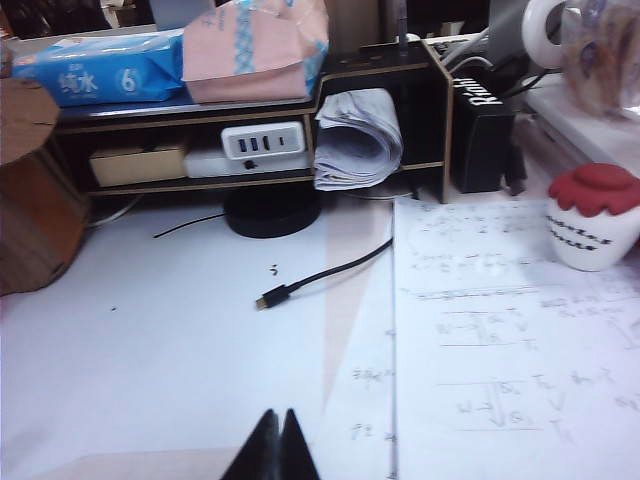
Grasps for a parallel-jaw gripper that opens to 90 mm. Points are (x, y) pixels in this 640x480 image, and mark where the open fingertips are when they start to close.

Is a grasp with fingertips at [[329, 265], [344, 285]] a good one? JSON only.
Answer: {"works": true}

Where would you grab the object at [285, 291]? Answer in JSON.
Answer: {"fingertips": [[297, 271], [318, 306]]}

